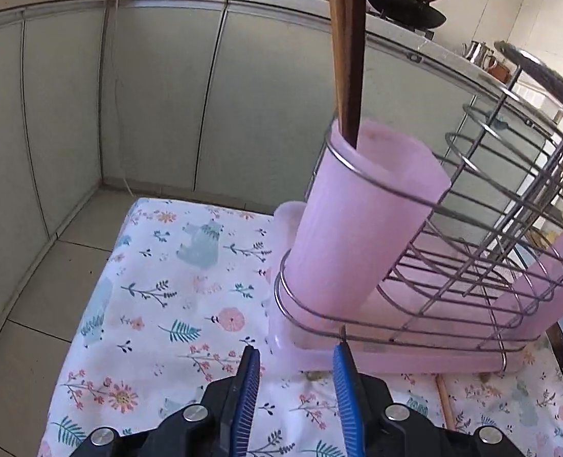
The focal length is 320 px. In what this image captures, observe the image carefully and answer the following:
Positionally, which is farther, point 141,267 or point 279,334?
point 141,267

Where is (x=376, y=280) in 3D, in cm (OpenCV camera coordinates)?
(5.5, 2.9, 17.5)

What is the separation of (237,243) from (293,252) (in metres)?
0.12

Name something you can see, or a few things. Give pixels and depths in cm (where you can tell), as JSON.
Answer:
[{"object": "floral cloth", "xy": [173, 324], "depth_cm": 21.7}, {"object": "wire utensil rack", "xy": [473, 263]}]

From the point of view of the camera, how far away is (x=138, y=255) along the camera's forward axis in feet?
0.83

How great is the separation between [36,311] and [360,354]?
0.84 m

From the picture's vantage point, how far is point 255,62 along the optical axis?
820 millimetres

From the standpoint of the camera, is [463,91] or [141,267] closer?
[141,267]

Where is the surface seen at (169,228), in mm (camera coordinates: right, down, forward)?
(-107, -2, 288)

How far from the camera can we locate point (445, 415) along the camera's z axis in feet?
0.67

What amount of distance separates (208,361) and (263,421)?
5.7 cm

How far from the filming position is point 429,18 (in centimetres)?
83.5

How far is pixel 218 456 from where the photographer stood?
0.06 meters

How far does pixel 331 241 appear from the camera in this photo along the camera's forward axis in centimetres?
15.5

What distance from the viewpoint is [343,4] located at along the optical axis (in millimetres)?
102

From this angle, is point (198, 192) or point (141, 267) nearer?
point (141, 267)

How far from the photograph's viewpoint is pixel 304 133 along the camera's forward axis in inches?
37.56

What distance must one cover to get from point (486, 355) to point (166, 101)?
3.296 feet
